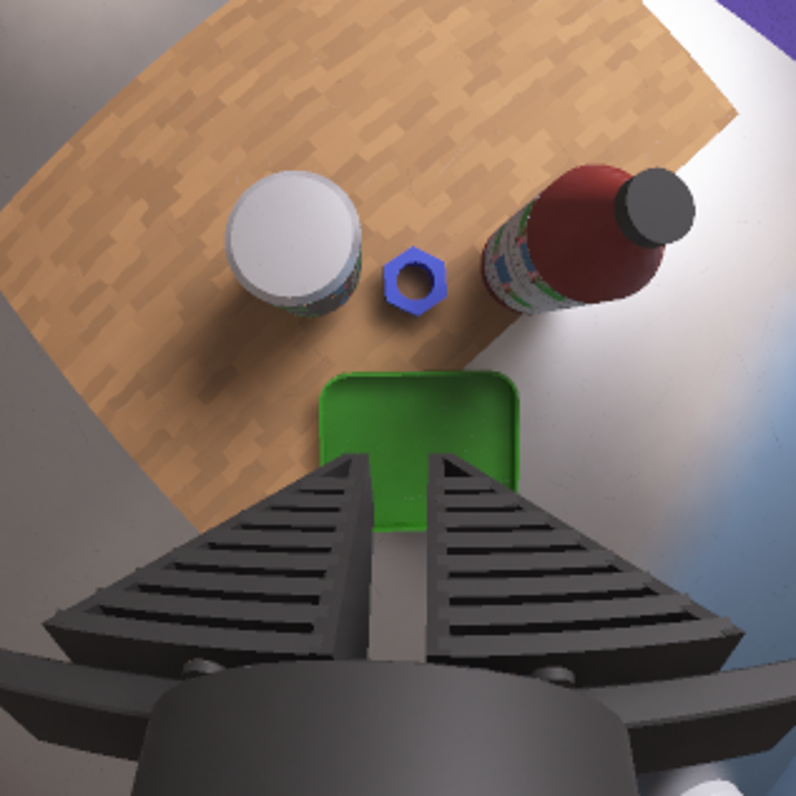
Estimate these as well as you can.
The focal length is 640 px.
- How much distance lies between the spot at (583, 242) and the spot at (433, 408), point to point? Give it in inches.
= 7.4
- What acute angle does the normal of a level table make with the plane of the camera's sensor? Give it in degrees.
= 84
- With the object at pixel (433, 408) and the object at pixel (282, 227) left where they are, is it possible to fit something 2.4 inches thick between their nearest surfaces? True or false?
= False.
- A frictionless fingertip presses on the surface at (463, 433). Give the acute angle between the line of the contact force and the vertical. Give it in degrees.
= 0
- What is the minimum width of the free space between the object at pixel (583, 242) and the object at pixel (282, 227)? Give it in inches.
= 3.1
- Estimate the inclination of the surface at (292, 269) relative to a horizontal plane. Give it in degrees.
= 0
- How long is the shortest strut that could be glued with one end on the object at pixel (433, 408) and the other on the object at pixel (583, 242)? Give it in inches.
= 1.6
